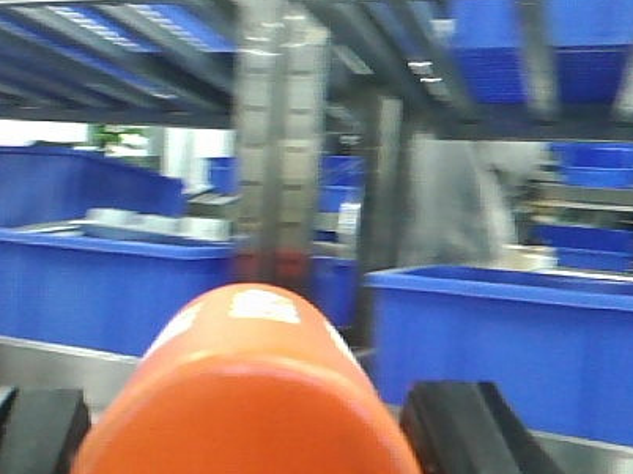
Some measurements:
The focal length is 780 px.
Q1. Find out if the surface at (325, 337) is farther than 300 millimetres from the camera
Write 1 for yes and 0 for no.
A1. 0

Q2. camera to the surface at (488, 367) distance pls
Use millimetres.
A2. Around 902 millimetres.

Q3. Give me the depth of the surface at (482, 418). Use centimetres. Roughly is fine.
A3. Roughly 11 centimetres from the viewpoint.

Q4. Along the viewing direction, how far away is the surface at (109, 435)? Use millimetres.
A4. 96 millimetres.

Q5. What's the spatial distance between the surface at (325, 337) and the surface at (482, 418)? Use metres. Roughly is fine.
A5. Estimated: 0.03 metres.

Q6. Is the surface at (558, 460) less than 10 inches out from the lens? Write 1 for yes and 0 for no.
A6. 0

